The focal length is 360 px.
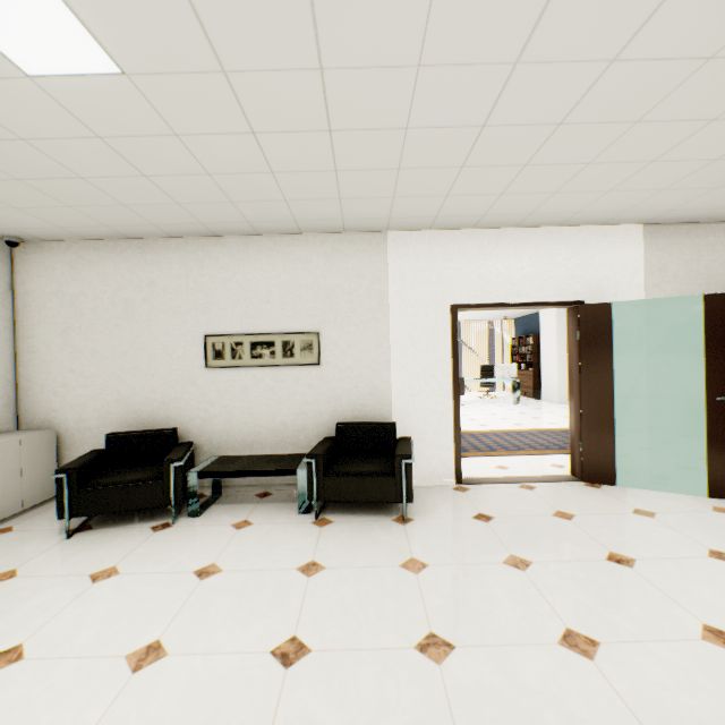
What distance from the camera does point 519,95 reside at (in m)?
2.09

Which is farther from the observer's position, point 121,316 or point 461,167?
point 121,316

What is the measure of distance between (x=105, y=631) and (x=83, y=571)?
86 cm

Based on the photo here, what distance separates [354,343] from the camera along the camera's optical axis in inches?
168

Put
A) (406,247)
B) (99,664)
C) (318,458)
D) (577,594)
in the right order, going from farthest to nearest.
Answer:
1. (406,247)
2. (318,458)
3. (577,594)
4. (99,664)

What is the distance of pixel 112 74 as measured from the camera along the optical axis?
185 centimetres

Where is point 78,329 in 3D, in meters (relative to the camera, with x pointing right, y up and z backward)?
(-3.34, 0.39, -4.27)

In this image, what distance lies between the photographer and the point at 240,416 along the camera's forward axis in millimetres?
4277

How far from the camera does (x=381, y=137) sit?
2451mm

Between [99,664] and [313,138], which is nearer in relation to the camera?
[99,664]

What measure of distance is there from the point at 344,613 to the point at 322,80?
9.88ft

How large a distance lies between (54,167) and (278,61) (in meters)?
2.07

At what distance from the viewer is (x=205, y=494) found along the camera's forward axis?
419 cm

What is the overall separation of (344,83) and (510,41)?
833mm

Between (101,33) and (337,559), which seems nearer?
(101,33)

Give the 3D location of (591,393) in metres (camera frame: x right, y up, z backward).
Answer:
(2.63, -0.36, -4.16)

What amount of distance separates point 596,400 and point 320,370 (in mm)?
3191

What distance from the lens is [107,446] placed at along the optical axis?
3828 mm

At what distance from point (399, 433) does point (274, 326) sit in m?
1.93

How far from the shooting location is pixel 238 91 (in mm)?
1996

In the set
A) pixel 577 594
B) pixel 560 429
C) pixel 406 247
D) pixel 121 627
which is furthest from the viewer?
pixel 560 429

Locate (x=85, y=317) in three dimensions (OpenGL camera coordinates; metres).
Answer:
(-3.26, 0.53, -4.27)

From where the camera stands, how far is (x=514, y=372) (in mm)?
11320
